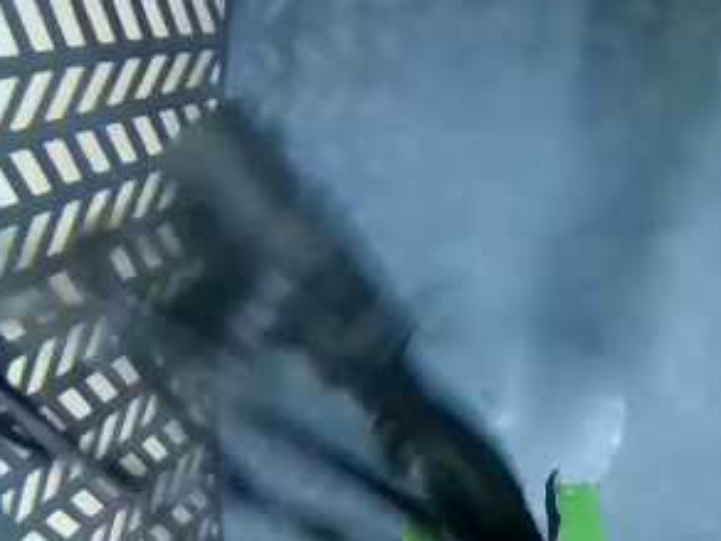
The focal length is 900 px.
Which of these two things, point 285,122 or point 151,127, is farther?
point 285,122

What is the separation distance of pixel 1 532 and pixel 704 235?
0.707 ft

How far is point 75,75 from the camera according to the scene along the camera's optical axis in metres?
0.223

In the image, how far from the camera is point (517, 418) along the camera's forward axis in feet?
0.941

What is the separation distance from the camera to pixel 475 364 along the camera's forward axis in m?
0.286

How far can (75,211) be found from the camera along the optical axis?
0.237 meters

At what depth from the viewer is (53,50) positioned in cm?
21.3

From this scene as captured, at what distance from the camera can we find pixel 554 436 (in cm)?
28.3

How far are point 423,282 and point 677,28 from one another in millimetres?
111

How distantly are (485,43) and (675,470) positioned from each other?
148 millimetres

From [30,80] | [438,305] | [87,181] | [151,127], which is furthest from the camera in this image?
[438,305]

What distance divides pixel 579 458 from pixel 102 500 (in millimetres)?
155

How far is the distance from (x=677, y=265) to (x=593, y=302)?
0.028 metres

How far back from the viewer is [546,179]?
0.259 m

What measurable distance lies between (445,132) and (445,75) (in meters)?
0.017

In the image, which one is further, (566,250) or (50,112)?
(566,250)

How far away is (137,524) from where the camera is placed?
29.2 centimetres

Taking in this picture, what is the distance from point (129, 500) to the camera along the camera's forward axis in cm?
28.6

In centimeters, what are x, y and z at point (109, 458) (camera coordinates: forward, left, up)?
(27.2, 8.0, -5.7)

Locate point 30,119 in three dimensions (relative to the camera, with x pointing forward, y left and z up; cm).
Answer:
(21.2, 8.3, 3.7)

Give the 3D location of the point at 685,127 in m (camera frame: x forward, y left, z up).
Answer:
(0.240, -0.090, 0.042)

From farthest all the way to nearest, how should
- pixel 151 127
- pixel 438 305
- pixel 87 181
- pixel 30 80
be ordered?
pixel 438 305 → pixel 151 127 → pixel 87 181 → pixel 30 80

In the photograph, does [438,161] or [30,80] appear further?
[438,161]
